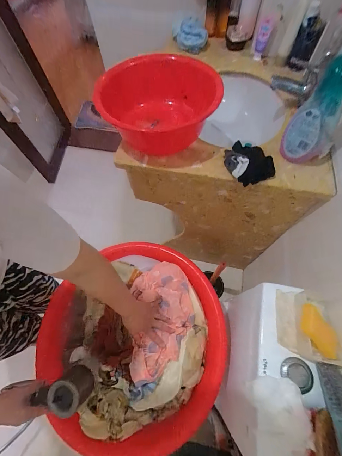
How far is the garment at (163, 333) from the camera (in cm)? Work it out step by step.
Edges: (160, 262), (159, 378)
True size ≈ 34.2 cm
Apparent size = √((160 − 159)² + (378 − 262)²) = 116 px
Focal length ≈ 210 px
Depth = focal length × true size ÷ apparent size = 210 × 34.2 ÷ 116 = 61.9 cm
